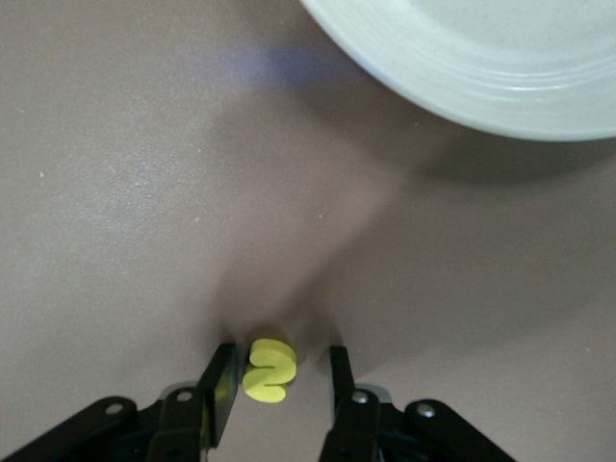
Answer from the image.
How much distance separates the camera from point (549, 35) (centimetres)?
Point (549, 35) sits about 12.1 cm away.
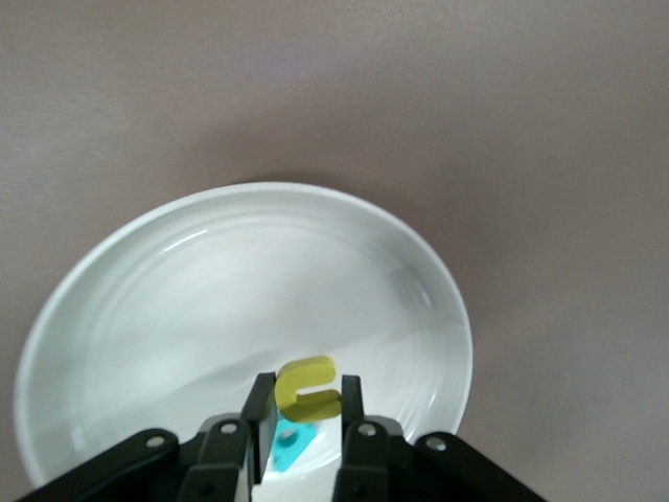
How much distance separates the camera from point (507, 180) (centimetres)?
Point (507, 180) sits about 21.2 cm away.
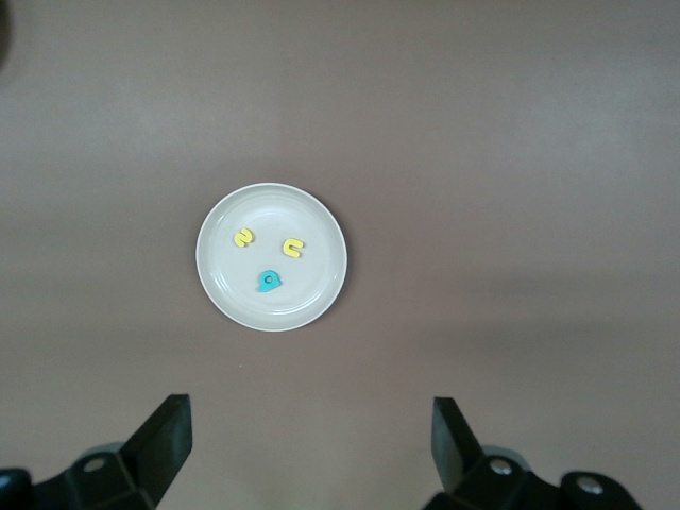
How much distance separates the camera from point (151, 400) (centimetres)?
Point (151, 400) sits about 60.9 cm away.
